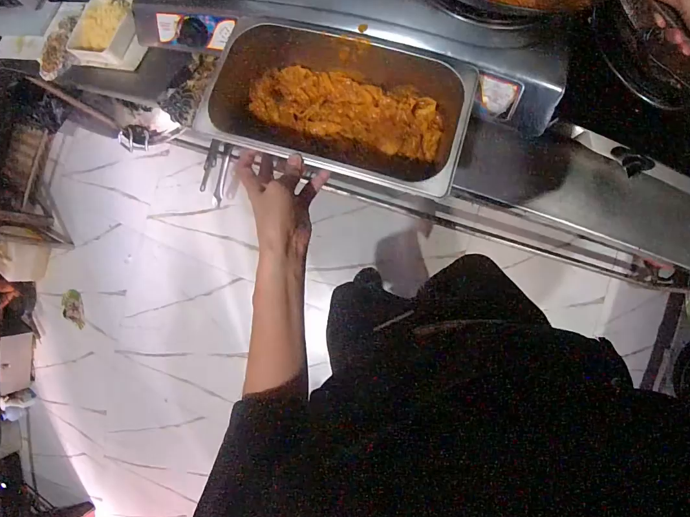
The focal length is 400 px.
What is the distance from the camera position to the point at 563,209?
564 mm

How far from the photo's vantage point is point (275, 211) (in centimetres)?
38.8

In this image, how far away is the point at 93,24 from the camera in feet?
1.937

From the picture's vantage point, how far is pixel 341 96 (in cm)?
51.8

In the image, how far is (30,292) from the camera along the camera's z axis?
169.3cm

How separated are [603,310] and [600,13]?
1363 millimetres

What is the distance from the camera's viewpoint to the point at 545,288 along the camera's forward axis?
1.596 metres

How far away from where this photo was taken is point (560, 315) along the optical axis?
1.584 m

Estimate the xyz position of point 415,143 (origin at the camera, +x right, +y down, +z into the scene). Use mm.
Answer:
(93, -153, 506)

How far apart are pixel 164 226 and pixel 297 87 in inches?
47.74

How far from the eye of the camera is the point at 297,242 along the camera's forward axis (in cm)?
40.4

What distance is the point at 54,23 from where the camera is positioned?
66.4 cm

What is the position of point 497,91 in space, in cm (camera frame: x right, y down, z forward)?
(20.4, -22.3, 47.2)

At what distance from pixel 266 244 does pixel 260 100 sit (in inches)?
9.55

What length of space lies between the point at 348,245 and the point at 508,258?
0.585m

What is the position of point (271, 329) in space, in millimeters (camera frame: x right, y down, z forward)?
(-77, 74, 406)
